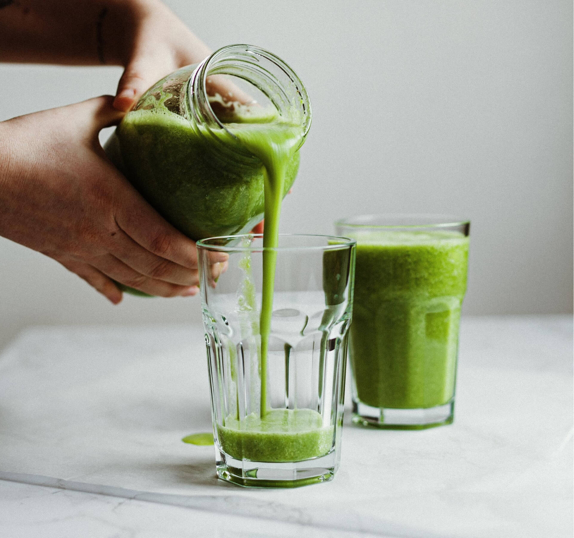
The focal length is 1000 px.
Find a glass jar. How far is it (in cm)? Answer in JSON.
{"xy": [206, 141], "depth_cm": 56.2}
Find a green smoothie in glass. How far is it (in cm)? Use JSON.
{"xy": [406, 318], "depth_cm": 65.6}
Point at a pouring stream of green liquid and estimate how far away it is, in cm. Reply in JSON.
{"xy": [276, 170], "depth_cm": 56.2}
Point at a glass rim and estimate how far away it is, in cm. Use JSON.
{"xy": [278, 248], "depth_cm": 54.4}
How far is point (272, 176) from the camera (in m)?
0.563
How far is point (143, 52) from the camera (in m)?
0.703
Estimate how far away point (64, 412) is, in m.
0.698
